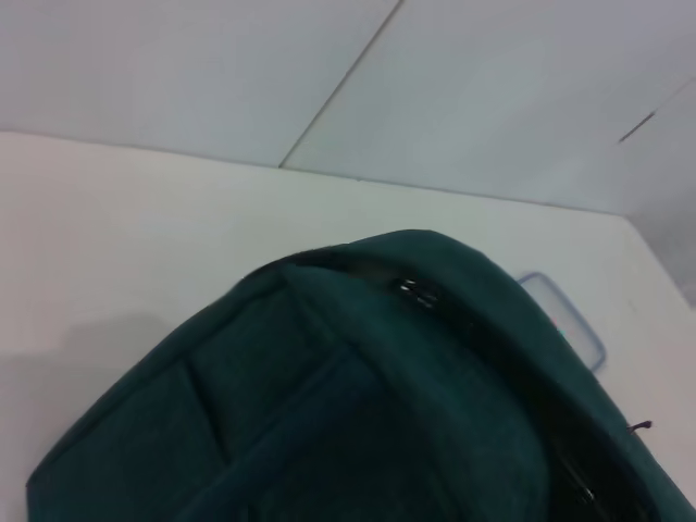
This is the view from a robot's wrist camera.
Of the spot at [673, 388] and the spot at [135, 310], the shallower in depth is the spot at [135, 310].
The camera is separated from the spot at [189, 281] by 38.9 centimetres.
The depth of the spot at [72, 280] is 34.5 centimetres.
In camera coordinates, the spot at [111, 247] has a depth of 37.2 centimetres.
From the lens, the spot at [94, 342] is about 33.1 centimetres away.
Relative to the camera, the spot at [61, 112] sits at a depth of 38.6 centimetres.
